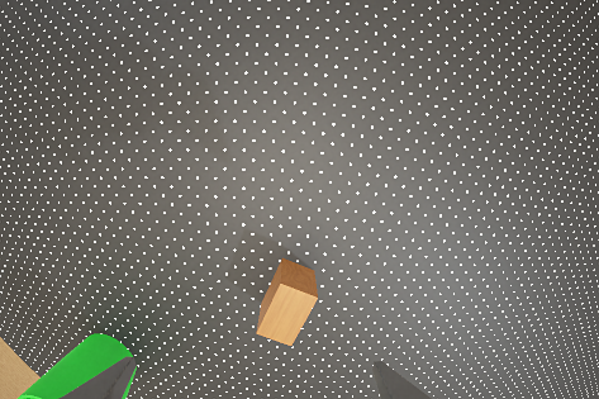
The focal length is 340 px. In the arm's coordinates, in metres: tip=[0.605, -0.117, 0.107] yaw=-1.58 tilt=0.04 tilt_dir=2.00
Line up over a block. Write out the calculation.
Block: pixel (288, 302)
Going straight down, the gripper lands at: (269, 255)
Offset right in the image ≈ 0.014 m
Offset up in the image ≈ -0.015 m
Image right, in the arm's axes = (cos(yaw), sin(yaw)) = (cos(-1.58), sin(-1.58)) = (-0.009, -1.000)
Image up, in the arm's axes = (-sin(yaw), cos(yaw)) = (1.000, -0.009)
Move = offset right · image right + offset up · image up = 0.014 · (-0.009, -1.000) + (-0.015) · (1.000, -0.009) = (-0.015, -0.014) m
Goal = tip + move = (0.605, -0.117) + (-0.015, -0.014) = (0.590, -0.131) m
Distance to move = √((-0.015)² + (-0.014)²) = 0.021 m
Lined up before the move (within 0.02 m)? 0.021 ≥ 0.02, so no
